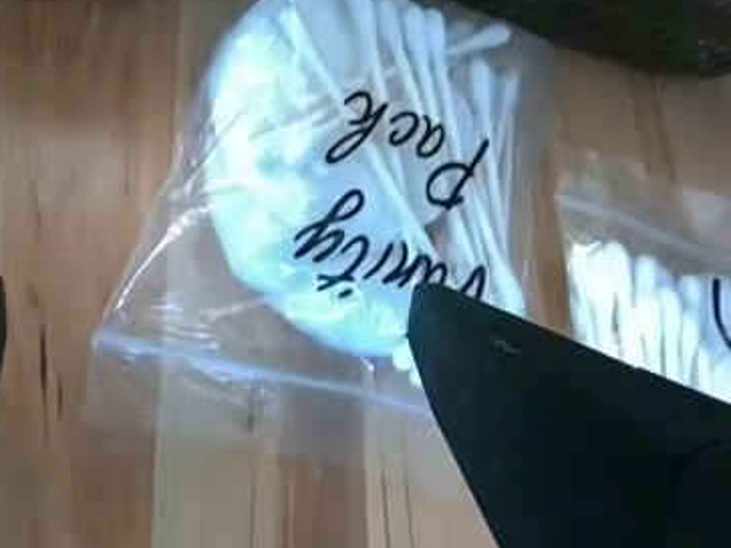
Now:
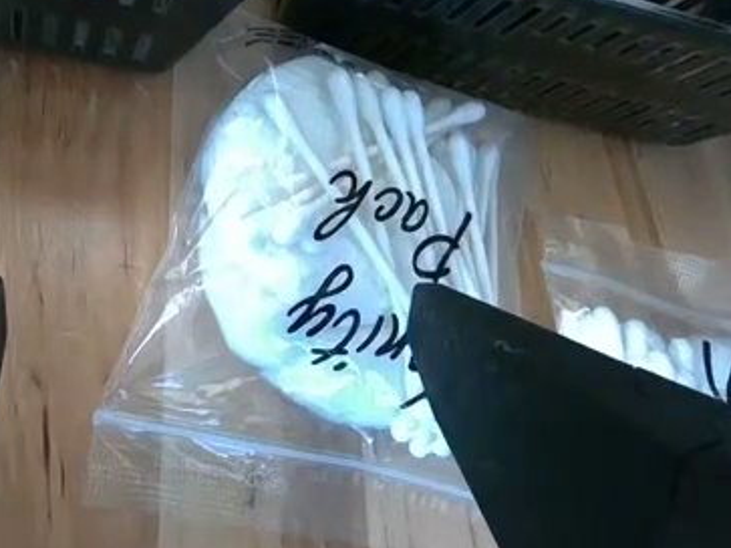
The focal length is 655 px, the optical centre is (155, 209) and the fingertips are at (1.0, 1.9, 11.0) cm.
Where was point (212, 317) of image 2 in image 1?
[216, 240]
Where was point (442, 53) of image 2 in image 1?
out of view
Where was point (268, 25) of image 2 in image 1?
out of view
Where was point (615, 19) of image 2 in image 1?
out of view
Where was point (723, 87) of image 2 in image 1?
out of view
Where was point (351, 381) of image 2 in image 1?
[355, 309]
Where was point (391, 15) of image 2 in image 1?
out of view
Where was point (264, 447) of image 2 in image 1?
[264, 372]
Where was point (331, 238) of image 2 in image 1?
[342, 162]
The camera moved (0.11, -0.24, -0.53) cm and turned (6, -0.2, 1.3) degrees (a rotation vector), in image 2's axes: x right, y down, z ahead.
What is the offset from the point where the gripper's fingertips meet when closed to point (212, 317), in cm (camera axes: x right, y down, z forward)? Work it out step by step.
Match in image 1: (216, 240)
Lens distortion: small
With the camera's turn undone = (216, 240) rotated by (-6, 0.2, -1.3) degrees = (220, 308)
Parallax in y = 308 - 317 = -9 px, too small to triangulate
Depth ~ 12.5 cm
Right of the camera = (x - centre x) * depth / focal length = (212 - 155) * 12.5 / 655 = 1.1 cm
Down from the camera = (y - centre y) * depth / focal length = (317 - 209) * 12.5 / 655 = 2.1 cm
Offset = (right, down, depth) - fingertips = (1.1, 2.1, 12.5) - (1.0, 1.9, 11.0) = (0.1, 0.2, 1.5) cm
Between the fingers? maybe
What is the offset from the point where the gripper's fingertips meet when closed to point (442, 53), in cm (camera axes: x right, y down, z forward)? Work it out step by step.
Match in image 1: out of view, so can't triangulate
Depth ~ 15.7 cm
Right of the camera = (x - centre x) * depth / focal length = (442 - 155) * 15.7 / 655 = 6.9 cm
Down from the camera = (y - centre y) * depth / focal length = (53 - 209) * 15.7 / 655 = -3.7 cm
Offset = (right, down, depth) - fingertips = (6.9, -3.7, 15.7) - (1.0, 1.9, 11.0) = (5.9, -5.6, 4.7) cm
Between the fingers? no
